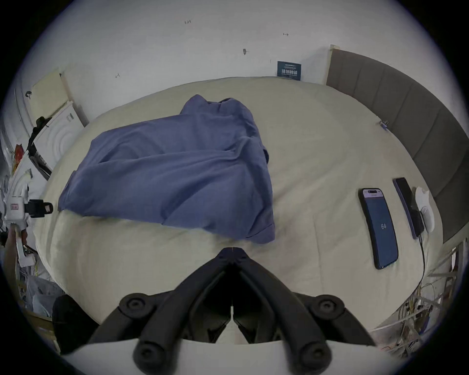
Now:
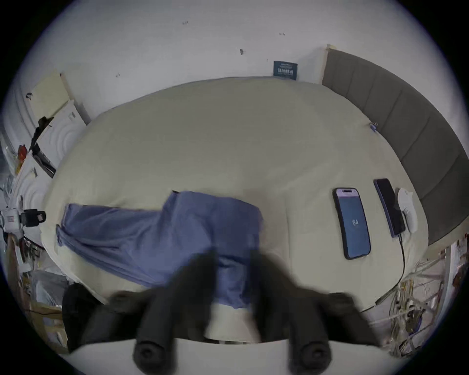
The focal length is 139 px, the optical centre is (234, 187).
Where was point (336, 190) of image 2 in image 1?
[362, 190]
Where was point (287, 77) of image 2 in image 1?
[291, 78]
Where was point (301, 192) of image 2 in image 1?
[327, 193]
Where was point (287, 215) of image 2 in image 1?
[315, 222]
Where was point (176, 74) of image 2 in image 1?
[177, 74]
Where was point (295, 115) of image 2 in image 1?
[307, 112]
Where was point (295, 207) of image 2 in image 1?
[323, 212]
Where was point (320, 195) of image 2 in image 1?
[347, 196]
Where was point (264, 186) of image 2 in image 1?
[285, 187]
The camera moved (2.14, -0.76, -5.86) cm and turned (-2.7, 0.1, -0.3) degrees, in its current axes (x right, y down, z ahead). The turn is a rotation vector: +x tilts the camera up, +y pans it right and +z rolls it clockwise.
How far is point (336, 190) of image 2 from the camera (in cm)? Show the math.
Match in image 1: (362, 190)
Lens distortion: too large to triangulate
Depth ≈ 24.8 cm
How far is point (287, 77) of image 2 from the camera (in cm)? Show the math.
Match in image 1: (291, 78)
Lens distortion: too large to triangulate
Depth ≈ 75.7 cm
